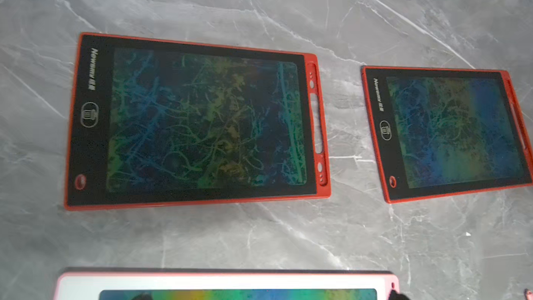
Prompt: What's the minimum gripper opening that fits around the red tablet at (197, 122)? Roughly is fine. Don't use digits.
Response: Fourteen centimetres.

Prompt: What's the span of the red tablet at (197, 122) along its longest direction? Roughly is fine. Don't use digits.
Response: Twenty-two centimetres.

